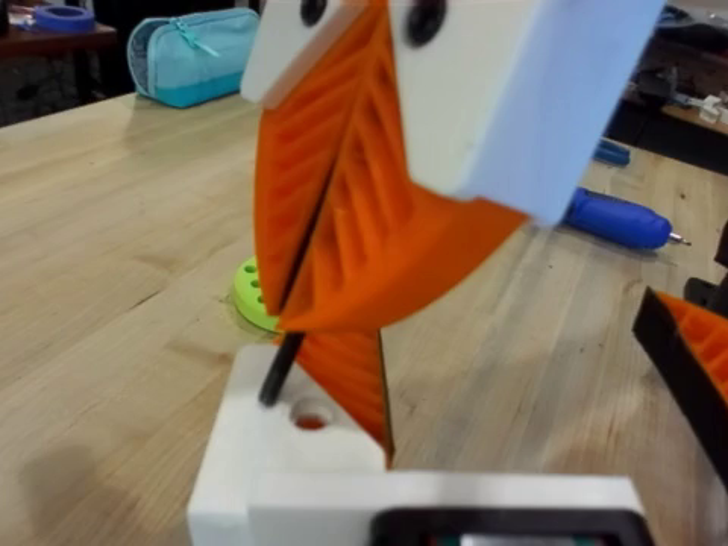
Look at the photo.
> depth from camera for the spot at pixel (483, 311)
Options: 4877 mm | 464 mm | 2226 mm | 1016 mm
464 mm
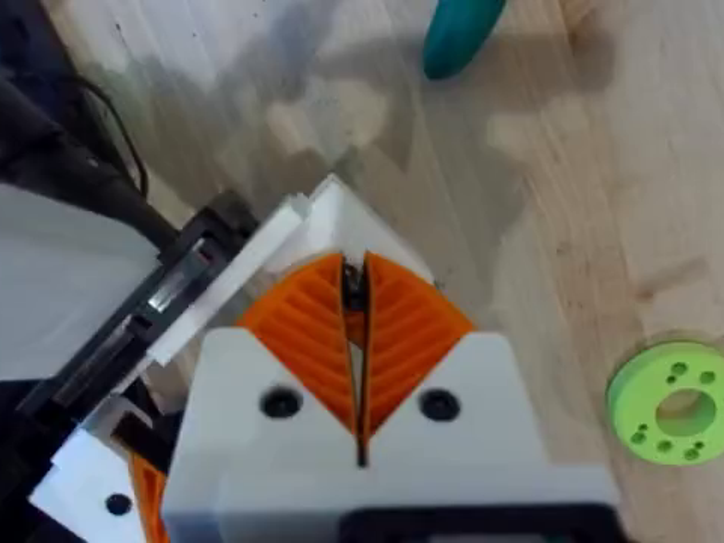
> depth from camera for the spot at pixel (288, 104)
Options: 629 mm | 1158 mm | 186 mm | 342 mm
342 mm
